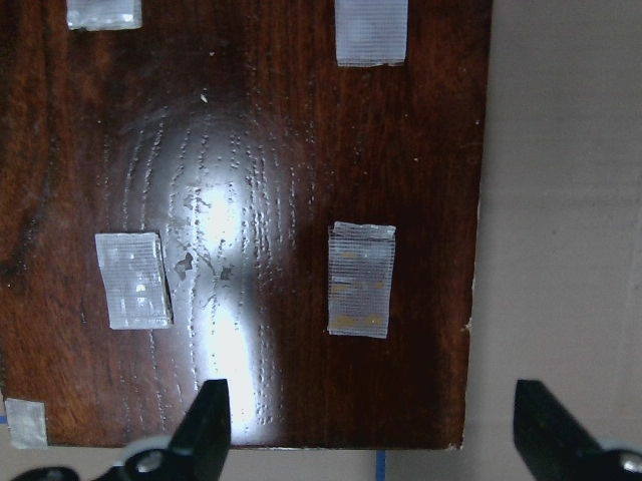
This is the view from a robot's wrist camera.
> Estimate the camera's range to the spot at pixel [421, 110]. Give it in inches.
8.7
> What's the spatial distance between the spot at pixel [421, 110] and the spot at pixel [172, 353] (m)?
0.178
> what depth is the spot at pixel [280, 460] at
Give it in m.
0.500
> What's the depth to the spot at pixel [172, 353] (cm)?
24.9
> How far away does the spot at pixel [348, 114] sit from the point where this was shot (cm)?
22.1
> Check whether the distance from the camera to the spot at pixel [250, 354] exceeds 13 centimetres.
yes
